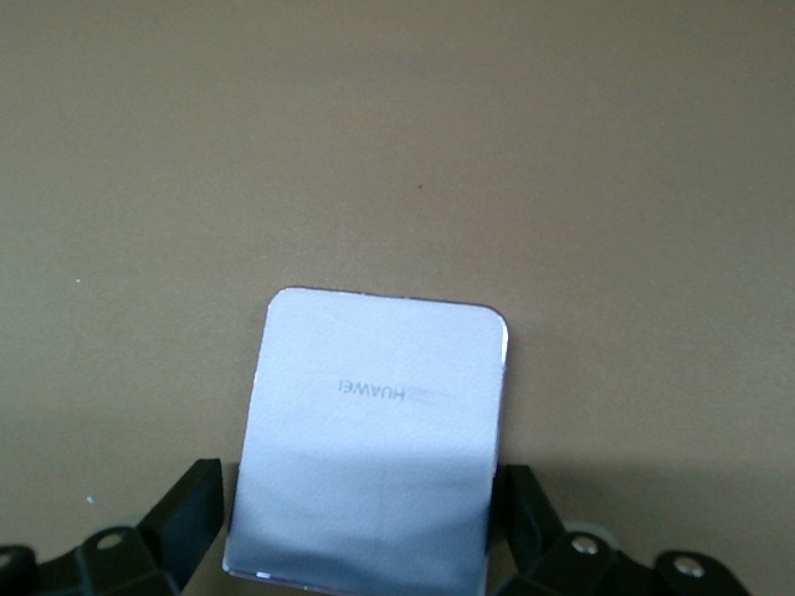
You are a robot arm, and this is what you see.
How much should the hand move in the plane normal to the approach direction to point right at the phone? -> Right 0.3 centimeters and up 2.6 centimeters.
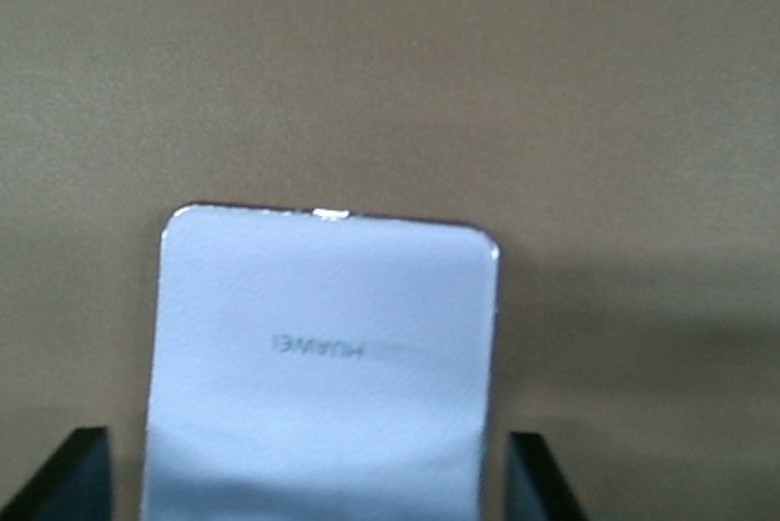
How much should the hand move in the plane normal to the approach direction to point right at the phone at (x=316, y=412)? -> Right 0.1 centimeters and up 1.4 centimeters.
